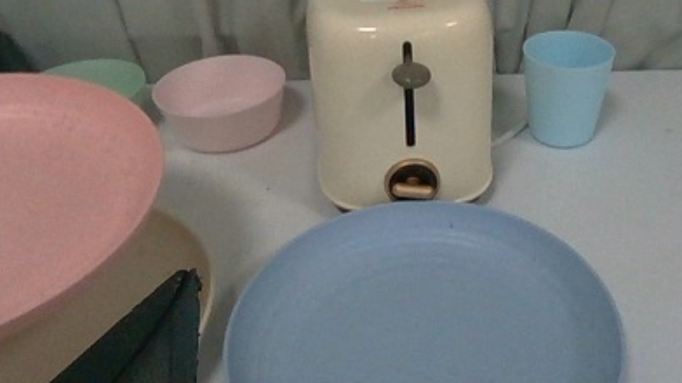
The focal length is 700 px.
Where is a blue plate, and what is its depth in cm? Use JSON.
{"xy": [425, 354], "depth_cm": 40.7}
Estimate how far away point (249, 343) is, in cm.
39.9
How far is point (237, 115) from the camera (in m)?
0.59
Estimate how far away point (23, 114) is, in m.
0.45
